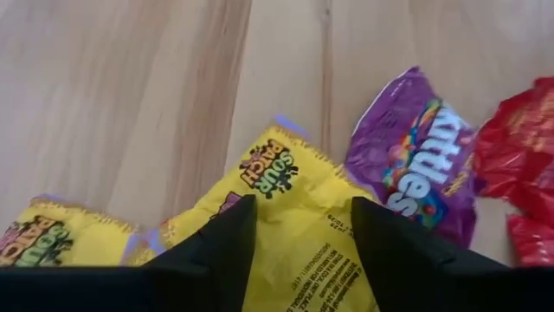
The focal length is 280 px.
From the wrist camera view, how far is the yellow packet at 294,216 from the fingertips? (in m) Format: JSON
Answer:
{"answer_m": 0.010}
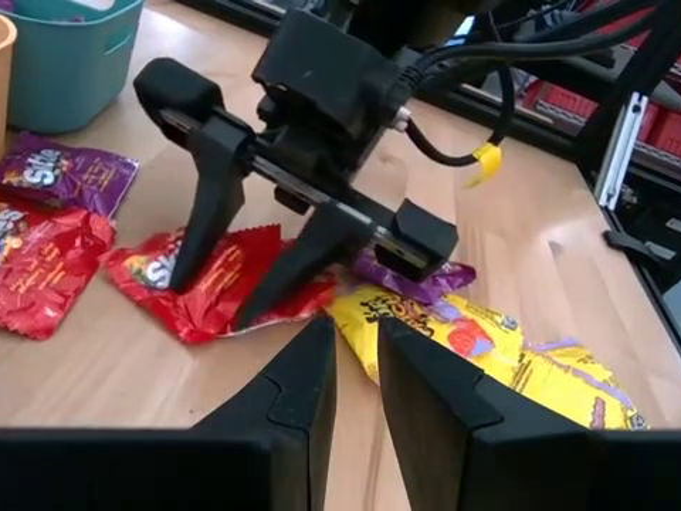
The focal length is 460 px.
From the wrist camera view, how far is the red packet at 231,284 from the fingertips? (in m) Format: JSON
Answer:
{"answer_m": 0.140}
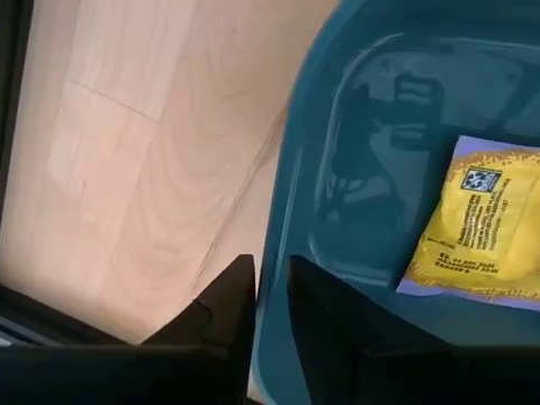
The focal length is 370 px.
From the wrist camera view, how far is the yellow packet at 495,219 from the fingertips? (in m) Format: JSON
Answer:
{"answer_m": 0.095}
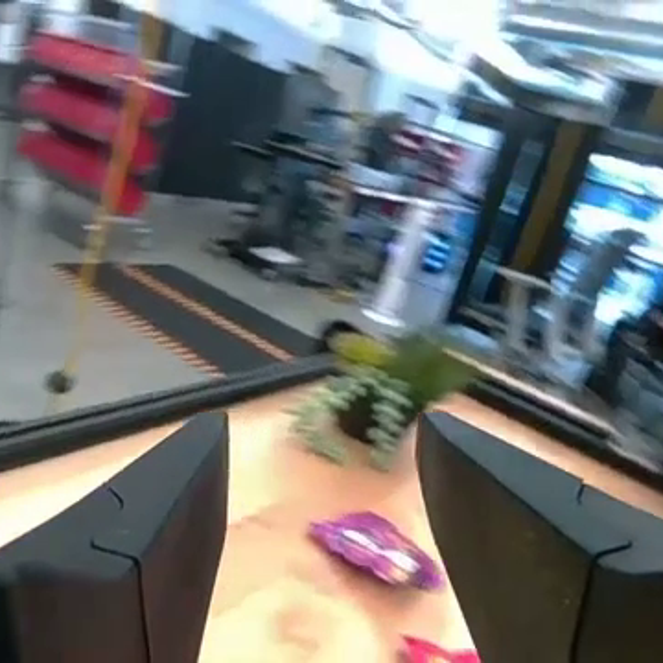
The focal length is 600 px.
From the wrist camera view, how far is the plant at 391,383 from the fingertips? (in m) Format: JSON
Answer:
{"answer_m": 0.410}
